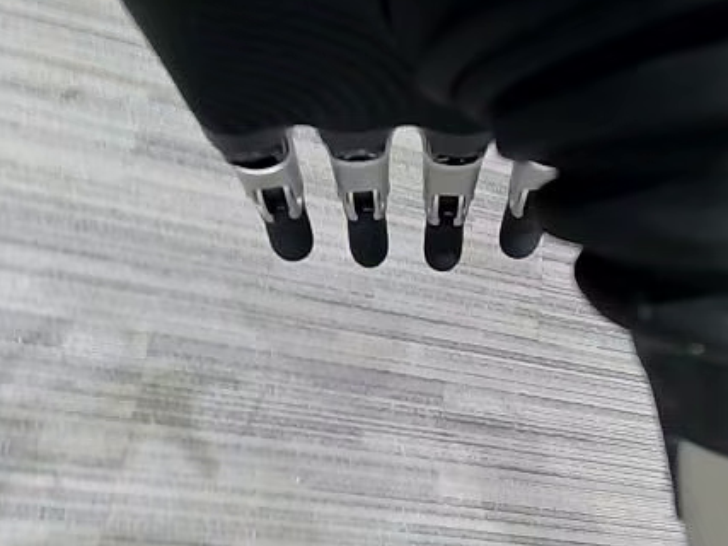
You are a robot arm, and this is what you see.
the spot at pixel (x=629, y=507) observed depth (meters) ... 0.634
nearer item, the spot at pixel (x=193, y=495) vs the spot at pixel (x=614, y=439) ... spot at pixel (x=193, y=495)
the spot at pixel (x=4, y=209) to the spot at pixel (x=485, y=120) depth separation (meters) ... 0.570
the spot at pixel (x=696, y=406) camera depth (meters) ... 0.056
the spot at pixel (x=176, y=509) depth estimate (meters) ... 0.565
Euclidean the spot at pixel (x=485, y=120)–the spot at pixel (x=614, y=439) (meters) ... 0.710
